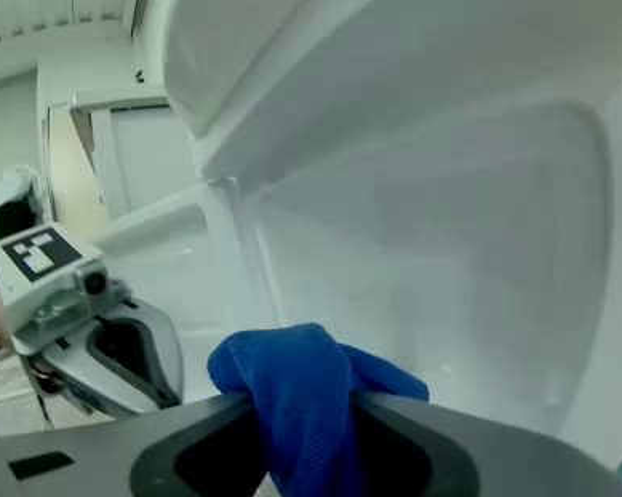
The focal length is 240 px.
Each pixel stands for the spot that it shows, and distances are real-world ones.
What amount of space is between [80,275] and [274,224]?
17.3 centimetres

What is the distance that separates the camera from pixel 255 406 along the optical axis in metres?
0.08

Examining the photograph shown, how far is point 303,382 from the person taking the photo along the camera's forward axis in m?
0.08

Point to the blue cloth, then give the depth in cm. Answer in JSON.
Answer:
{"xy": [306, 421], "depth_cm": 7.3}

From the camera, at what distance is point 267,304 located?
9.42 inches

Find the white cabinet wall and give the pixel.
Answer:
(458,238)

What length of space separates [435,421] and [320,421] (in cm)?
3.9

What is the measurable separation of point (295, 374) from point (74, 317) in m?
0.17

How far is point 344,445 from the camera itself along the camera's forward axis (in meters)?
0.07

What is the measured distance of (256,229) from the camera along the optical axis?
23.4cm

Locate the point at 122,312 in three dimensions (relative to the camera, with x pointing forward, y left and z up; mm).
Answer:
(153, 147, -47)

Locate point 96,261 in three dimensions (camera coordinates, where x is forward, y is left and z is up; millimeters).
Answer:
(154, 172, -6)

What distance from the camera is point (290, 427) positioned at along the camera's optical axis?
0.238 feet

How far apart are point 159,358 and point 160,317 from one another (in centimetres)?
4.3

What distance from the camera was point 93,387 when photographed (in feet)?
0.31

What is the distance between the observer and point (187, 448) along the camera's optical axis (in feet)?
0.15
